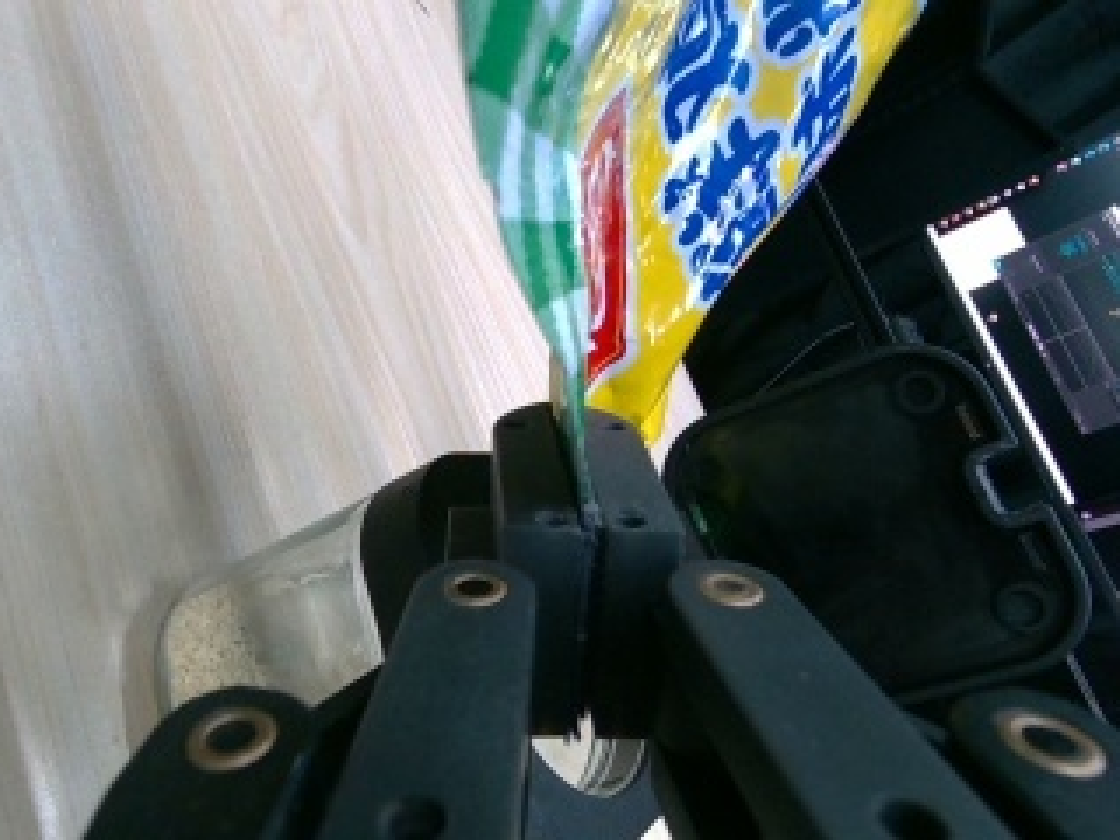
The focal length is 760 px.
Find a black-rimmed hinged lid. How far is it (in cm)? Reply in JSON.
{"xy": [831, 481], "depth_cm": 17.4}
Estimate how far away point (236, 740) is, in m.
0.057
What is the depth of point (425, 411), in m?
0.283
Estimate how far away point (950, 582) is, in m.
0.162
